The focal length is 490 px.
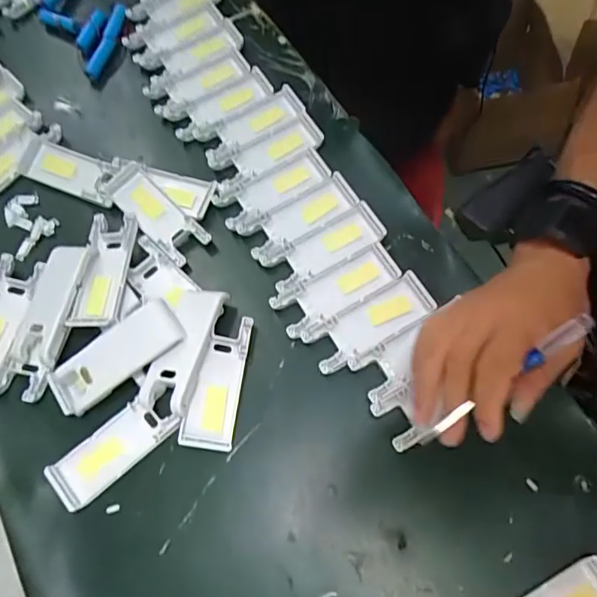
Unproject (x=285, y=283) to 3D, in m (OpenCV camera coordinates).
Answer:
(-0.010, -0.012, 0.412)

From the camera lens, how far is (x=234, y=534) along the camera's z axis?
0.347m

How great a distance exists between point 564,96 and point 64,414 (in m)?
1.210

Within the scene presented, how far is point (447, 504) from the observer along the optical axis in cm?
34.3

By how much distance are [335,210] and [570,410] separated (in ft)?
0.810

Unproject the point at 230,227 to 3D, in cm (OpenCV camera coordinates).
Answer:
(-6.0, -6.2, 44.1)

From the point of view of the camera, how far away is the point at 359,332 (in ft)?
1.293

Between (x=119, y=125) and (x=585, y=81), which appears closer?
(x=119, y=125)

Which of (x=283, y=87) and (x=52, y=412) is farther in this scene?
(x=283, y=87)

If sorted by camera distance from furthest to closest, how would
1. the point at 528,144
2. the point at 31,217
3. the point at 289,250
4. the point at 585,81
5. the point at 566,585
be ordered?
1. the point at 528,144
2. the point at 585,81
3. the point at 31,217
4. the point at 289,250
5. the point at 566,585

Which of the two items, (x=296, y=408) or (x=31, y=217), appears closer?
(x=296, y=408)

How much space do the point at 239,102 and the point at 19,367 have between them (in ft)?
1.037

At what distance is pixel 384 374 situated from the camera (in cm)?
37.6

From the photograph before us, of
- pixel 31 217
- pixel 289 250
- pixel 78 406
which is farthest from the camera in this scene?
pixel 31 217

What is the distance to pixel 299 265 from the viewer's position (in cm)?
42.0

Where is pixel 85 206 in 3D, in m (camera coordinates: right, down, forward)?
(-0.197, -0.085, 0.468)

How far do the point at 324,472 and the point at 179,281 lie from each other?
20.0 cm

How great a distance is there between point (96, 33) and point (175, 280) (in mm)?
317

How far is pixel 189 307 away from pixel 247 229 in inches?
3.48

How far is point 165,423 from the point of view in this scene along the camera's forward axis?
1.226ft

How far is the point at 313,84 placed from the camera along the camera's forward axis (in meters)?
0.506

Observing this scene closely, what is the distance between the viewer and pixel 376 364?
38.2 centimetres

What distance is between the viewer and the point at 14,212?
0.471 meters
